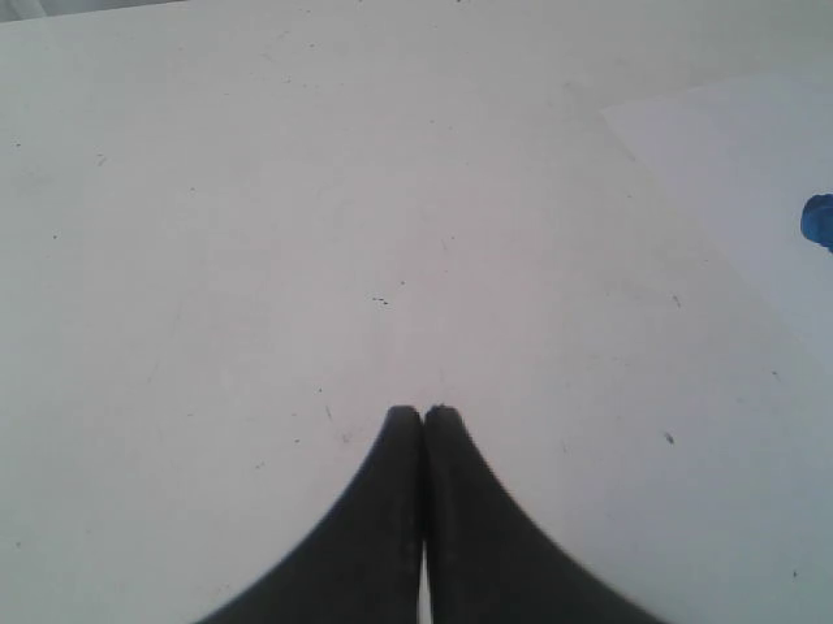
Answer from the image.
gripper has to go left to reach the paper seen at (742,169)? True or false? false
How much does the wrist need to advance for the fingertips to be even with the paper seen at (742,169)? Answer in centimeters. 24.4 centimeters
